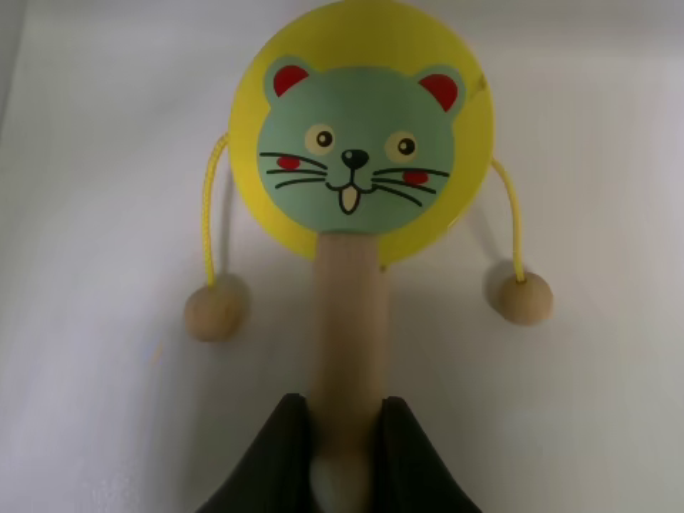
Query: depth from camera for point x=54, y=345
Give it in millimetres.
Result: roughly 117 mm
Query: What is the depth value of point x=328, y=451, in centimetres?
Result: roughly 8.7 cm
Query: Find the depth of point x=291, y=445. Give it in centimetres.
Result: roughly 8.0 cm
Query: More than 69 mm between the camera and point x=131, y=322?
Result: yes
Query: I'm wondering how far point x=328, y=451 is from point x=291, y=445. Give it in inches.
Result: roughly 0.4 in
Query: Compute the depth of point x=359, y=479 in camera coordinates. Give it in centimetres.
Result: roughly 8.6 cm
